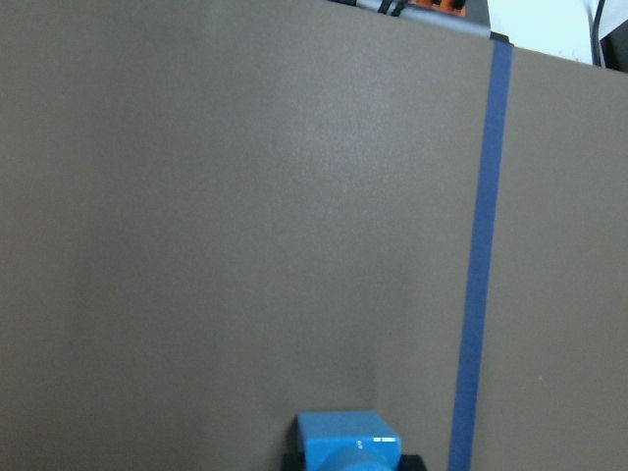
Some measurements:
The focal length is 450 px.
the surface at x=377, y=433/the surface at x=588, y=283 farther from lens = the surface at x=588, y=283
Euclidean the surface at x=576, y=261–the surface at x=11, y=165 = 0.250 metres
the surface at x=63, y=83 camera distance = 0.189 metres
front-most of the surface at x=11, y=165, the surface at x=576, y=261 = the surface at x=11, y=165
viewer distance to the surface at x=275, y=149 = 0.199 metres
depth at the surface at x=401, y=371 = 0.192 metres
line length the surface at x=588, y=283 to the surface at x=63, y=83 = 0.250 metres
